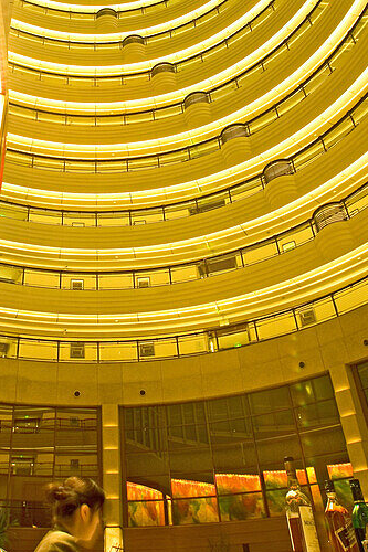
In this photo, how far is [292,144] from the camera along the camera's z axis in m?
21.1

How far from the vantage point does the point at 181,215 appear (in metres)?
23.4

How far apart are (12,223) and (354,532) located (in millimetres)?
20493

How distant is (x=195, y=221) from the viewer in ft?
71.8

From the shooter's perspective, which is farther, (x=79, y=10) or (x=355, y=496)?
(x=79, y=10)

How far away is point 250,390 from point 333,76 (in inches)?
403

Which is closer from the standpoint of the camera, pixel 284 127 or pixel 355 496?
pixel 355 496

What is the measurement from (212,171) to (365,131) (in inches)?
247

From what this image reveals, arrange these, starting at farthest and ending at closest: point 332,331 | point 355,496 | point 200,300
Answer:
point 200,300 → point 332,331 → point 355,496

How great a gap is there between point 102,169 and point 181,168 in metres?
3.50

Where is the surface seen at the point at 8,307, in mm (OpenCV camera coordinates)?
(-5740, 976, 19693)

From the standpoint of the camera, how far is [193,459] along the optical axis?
60.6 feet

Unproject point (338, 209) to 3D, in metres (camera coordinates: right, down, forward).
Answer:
(4.79, -2.17, 19.21)

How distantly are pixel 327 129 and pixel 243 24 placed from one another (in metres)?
6.97

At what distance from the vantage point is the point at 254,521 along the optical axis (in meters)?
17.4

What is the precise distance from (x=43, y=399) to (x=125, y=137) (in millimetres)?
11150

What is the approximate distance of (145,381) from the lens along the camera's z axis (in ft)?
61.6

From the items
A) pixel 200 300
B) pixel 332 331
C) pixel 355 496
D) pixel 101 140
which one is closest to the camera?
pixel 355 496

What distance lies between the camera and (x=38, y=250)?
21.9 meters

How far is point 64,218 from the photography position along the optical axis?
23420mm

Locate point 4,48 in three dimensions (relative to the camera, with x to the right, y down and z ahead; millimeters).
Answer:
(-1763, -2242, 5535)

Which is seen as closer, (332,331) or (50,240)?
(332,331)

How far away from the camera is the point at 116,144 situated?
24.2 metres
